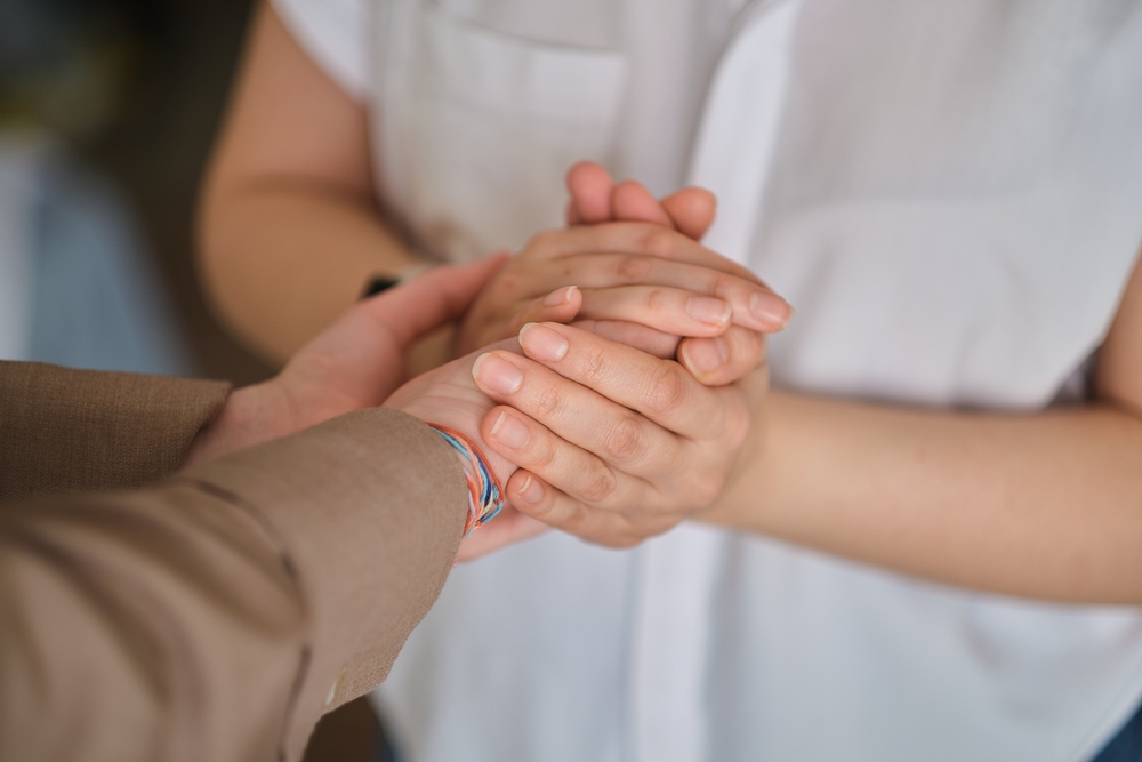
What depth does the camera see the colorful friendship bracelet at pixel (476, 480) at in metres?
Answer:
0.392
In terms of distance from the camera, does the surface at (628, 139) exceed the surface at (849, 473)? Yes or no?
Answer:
yes
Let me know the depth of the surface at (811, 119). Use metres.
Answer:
0.513
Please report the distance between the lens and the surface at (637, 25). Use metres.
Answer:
0.543
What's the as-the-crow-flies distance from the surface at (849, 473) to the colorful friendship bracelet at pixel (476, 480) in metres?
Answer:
0.211
